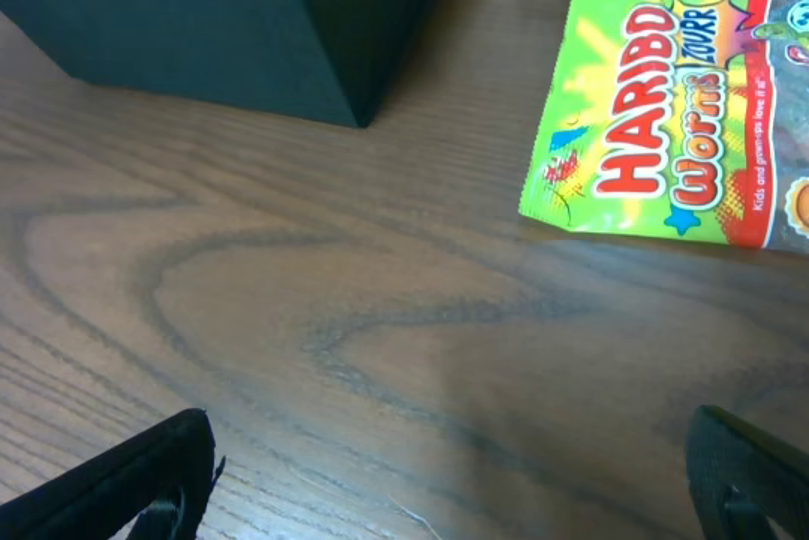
Lining the jaws up with the Haribo bag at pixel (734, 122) requires a translation of 11.3 cm right and 4.5 cm up.
The approach depth from the fingertips to the Haribo bag is about 12.2 cm.
